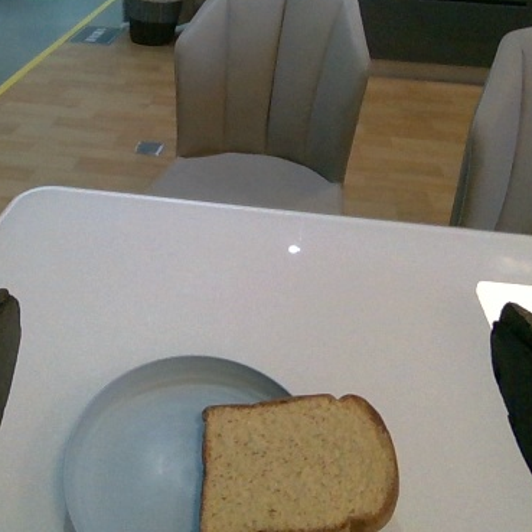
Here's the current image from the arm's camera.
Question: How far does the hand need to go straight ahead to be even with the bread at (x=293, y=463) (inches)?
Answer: 7.5

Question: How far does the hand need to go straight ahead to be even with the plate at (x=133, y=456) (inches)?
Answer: 8.5

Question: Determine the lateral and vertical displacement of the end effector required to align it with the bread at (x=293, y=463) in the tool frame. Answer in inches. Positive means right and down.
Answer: 2.4, 12.4

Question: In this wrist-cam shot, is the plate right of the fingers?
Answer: No

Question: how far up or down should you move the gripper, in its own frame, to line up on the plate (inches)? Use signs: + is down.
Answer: 13.5

